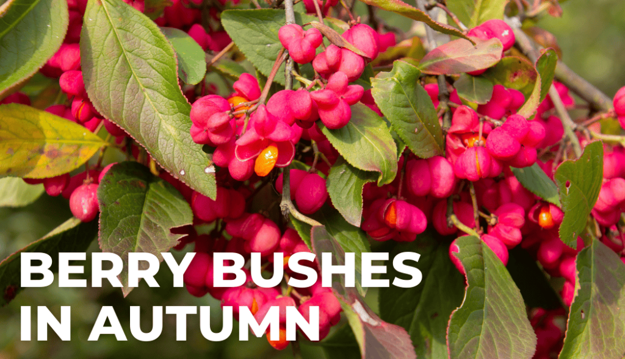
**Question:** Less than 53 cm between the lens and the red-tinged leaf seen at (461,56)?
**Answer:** Yes.

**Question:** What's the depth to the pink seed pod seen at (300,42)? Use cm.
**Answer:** Approximately 19.4 cm.

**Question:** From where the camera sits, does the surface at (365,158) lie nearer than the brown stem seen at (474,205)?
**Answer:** Yes.

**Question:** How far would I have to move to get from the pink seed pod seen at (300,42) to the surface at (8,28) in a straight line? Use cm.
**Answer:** Approximately 8.4 cm.

